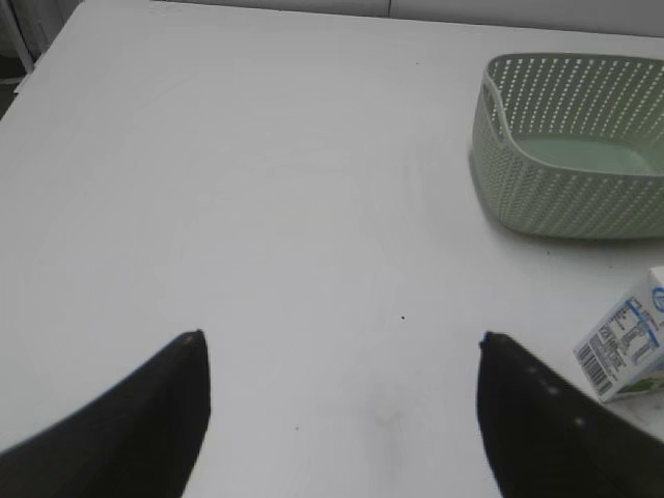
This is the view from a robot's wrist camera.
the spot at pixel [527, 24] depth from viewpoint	29.2 inches
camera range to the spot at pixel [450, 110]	22.5 inches
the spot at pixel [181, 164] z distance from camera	18.5 inches
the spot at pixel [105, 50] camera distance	23.2 inches
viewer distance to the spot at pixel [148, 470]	3.4 inches
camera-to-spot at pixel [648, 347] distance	11.2 inches
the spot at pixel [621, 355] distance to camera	12.1 inches
